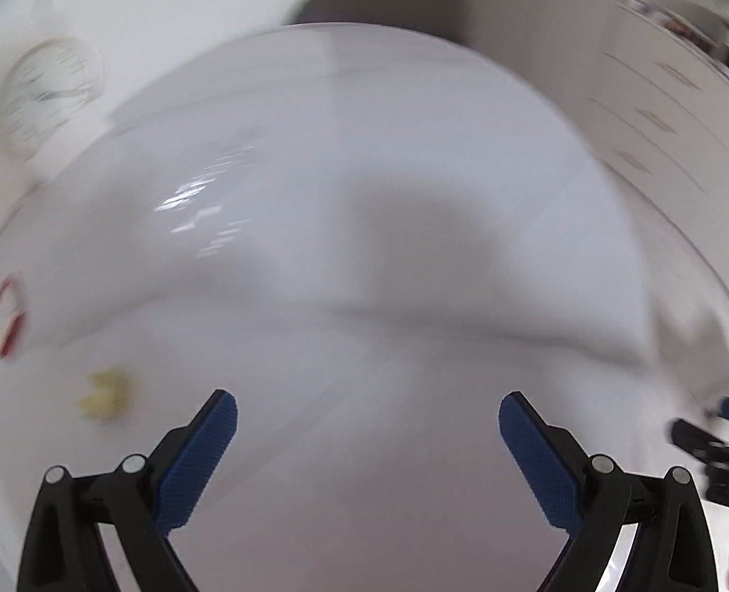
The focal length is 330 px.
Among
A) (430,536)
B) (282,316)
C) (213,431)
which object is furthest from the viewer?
(282,316)

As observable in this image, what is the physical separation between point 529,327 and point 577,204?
0.525 feet

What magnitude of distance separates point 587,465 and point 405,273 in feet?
0.61

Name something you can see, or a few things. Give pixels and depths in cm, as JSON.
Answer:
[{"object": "yellow scrap", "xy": [104, 394], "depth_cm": 19.5}, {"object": "white table", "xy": [374, 203], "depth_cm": 26.7}]

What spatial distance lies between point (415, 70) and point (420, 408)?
458 mm

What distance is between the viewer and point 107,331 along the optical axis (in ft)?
0.73

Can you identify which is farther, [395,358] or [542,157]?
[542,157]

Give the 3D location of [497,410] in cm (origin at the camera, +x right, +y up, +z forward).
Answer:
(8.5, -7.2, 18.6)

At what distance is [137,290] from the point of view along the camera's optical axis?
0.24 metres

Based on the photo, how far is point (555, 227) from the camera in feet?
0.83

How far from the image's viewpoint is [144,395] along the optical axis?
7.72 inches

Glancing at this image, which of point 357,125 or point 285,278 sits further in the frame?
point 357,125

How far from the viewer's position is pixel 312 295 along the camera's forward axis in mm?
228

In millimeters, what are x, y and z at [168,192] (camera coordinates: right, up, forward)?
(-212, 114, 294)

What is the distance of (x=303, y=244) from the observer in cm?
24.9

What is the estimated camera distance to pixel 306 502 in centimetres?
16.5

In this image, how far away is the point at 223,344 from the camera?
0.701ft

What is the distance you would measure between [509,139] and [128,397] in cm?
44.5
